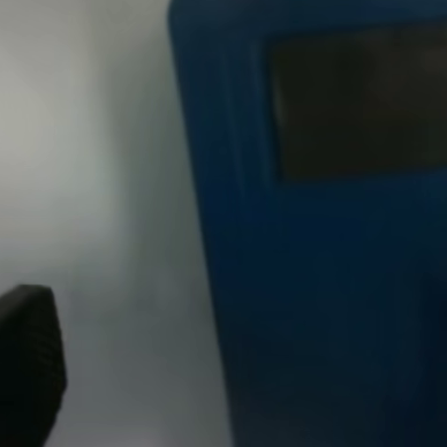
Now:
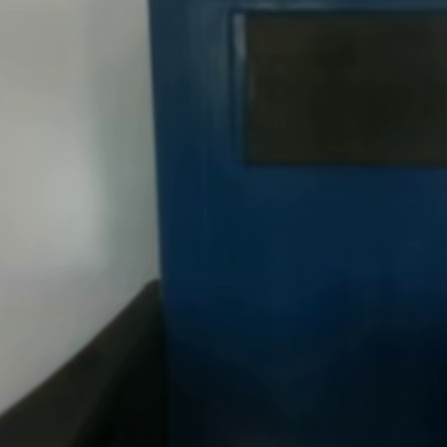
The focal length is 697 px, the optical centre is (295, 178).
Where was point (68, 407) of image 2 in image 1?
on the gripper
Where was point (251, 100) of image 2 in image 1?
moved
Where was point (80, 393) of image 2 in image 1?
on the gripper
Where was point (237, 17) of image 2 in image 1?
moved
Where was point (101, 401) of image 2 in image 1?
on the gripper
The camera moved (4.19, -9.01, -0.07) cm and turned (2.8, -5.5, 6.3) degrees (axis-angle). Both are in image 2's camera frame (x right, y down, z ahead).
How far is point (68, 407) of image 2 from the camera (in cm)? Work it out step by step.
Match in image 1: it moves with the camera, so can't triangulate
Estimated depth: about 9.3 cm
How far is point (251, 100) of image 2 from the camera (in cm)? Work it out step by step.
Match in image 1: it moved, so can't triangulate
Estimated depth: about 10.3 cm
